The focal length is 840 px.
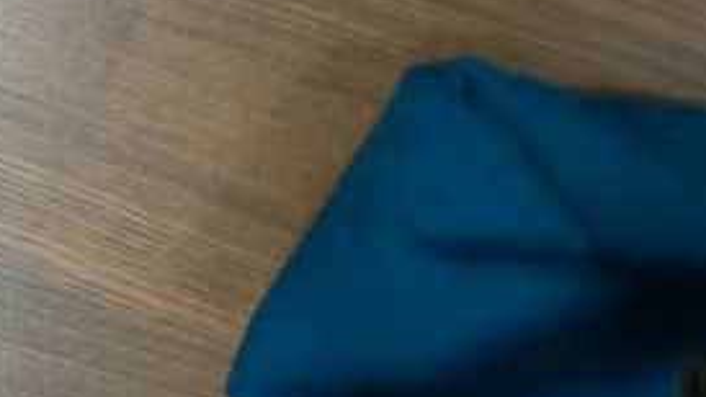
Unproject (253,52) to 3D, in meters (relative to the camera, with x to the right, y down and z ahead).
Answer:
(-0.035, -0.051, 0.287)

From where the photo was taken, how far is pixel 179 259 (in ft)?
0.979

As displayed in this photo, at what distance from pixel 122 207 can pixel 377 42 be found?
107mm

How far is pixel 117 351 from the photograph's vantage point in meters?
0.303

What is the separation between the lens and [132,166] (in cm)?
28.9

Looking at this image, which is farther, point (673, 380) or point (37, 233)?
point (673, 380)

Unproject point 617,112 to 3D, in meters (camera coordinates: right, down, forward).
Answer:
(0.093, -0.032, 0.306)

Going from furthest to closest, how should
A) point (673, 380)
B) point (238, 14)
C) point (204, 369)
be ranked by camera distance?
point (673, 380), point (204, 369), point (238, 14)

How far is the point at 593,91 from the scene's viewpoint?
0.306m

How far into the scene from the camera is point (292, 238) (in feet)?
0.992

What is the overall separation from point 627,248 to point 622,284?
14 millimetres

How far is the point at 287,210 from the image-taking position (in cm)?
30.0

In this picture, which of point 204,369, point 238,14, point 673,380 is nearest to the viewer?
point 238,14

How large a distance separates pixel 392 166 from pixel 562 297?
0.080 meters

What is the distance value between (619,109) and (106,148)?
0.182m

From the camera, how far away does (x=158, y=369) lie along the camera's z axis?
0.306 meters

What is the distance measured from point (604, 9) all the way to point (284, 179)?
12.8 centimetres

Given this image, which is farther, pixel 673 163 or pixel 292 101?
pixel 673 163

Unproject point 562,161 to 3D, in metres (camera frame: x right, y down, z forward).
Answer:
(0.074, -0.014, 0.307)

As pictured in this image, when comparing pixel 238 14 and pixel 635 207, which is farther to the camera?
pixel 635 207

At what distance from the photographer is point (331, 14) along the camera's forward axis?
0.943 feet

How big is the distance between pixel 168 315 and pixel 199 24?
0.105m

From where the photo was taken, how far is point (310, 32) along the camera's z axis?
288mm
